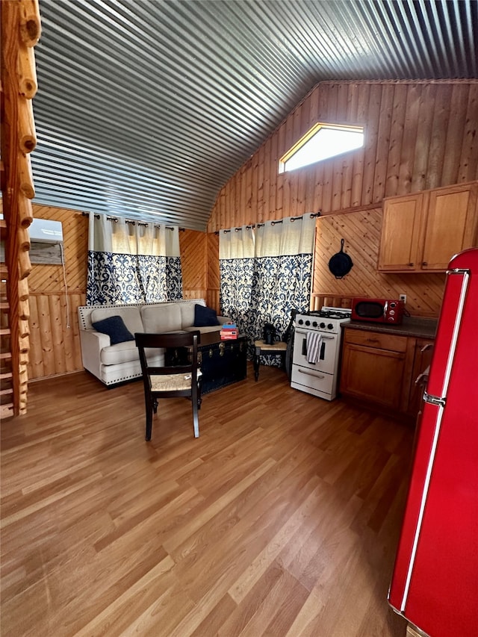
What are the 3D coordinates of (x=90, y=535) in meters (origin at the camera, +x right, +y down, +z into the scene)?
(-0.82, 1.21, 1.43)

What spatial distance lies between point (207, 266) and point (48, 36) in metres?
3.69

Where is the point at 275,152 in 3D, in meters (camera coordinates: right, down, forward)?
(0.58, -2.61, 4.06)

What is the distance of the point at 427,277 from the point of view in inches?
111

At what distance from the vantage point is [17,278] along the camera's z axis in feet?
4.85

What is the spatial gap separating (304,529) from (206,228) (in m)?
4.98

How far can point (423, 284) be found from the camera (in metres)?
2.84

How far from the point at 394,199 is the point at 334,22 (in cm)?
168

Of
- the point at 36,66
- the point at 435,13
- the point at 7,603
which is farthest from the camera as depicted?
the point at 36,66

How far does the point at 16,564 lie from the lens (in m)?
1.28

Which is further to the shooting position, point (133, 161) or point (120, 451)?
point (133, 161)

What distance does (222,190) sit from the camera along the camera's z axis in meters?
4.84

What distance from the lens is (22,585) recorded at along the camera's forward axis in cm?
120

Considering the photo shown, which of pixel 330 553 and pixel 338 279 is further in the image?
pixel 338 279

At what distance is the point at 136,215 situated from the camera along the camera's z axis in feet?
14.1

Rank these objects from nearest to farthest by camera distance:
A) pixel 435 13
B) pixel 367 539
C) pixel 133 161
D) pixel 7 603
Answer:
pixel 7 603 < pixel 367 539 < pixel 435 13 < pixel 133 161

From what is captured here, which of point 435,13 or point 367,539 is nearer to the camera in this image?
point 367,539

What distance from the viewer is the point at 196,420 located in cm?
230

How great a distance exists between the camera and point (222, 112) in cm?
334

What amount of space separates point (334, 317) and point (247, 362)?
1.90 meters

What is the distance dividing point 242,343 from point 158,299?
208 centimetres

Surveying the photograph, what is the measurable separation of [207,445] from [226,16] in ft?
12.4

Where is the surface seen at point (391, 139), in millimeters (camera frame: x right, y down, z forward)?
(1762, -2068, 2975)
